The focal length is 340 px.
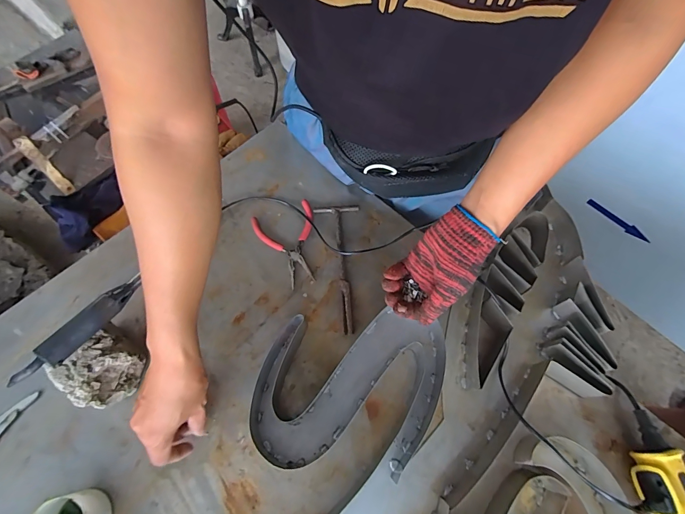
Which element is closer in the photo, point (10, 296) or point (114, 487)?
point (114, 487)

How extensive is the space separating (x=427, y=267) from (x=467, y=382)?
0.183m

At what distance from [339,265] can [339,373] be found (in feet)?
0.548

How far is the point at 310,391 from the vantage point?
0.485 m

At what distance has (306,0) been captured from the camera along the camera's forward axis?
9.59 inches

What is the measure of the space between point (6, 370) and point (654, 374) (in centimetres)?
178.3

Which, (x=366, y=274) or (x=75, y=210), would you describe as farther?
(x=75, y=210)

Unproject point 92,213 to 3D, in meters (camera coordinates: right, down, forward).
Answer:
(-0.547, -0.094, 0.751)

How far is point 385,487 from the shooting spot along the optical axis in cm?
43.6

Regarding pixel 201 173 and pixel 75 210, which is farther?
pixel 75 210

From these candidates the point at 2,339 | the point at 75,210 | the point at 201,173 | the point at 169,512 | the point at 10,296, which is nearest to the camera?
the point at 201,173

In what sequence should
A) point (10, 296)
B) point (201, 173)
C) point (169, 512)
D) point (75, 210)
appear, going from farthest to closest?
point (10, 296) → point (75, 210) → point (169, 512) → point (201, 173)

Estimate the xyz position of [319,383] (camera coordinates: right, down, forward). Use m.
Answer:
(-0.033, 0.180, 0.488)

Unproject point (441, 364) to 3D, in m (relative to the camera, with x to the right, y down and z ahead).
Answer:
(0.143, 0.155, 0.495)

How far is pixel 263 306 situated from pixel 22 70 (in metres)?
1.031

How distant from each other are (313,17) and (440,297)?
11.85 inches

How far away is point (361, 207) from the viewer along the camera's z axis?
613 millimetres

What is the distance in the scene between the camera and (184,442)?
17.01 inches

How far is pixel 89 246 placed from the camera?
2.492 ft

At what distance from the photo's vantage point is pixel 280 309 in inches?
21.00

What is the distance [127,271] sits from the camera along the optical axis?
562 mm

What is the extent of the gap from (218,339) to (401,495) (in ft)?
1.065

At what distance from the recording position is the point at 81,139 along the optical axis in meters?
0.840
